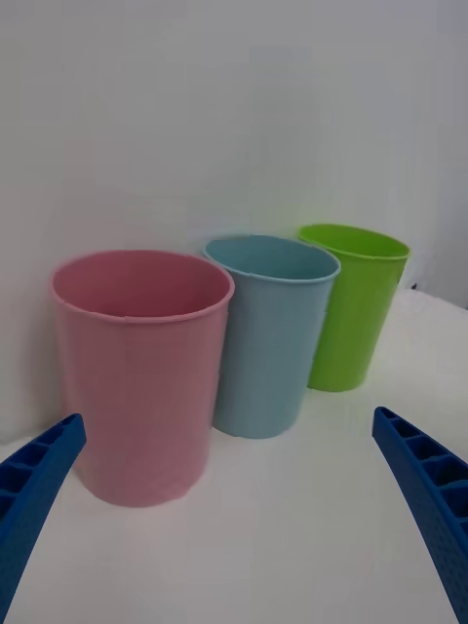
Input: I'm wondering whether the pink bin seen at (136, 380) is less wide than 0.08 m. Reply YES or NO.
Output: NO
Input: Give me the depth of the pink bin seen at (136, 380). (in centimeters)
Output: 31.4 cm or so.
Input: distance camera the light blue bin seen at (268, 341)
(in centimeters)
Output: Close to 42.0 cm.
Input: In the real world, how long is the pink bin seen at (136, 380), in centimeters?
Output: around 26.6 cm
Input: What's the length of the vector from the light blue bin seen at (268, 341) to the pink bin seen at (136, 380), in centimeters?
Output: Approximately 16.0 cm.
